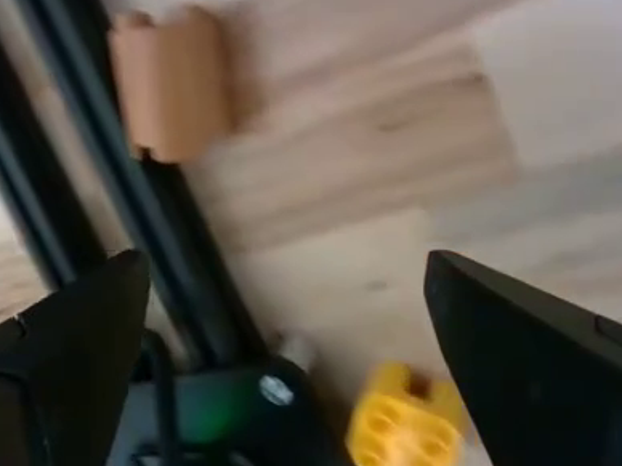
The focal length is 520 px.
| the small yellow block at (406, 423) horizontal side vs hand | Right. |
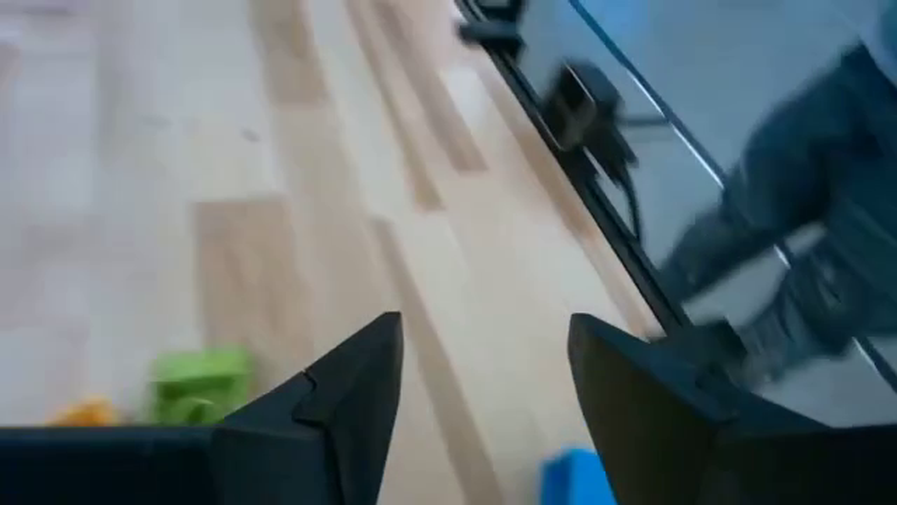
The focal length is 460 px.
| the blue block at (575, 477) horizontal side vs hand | Right. |
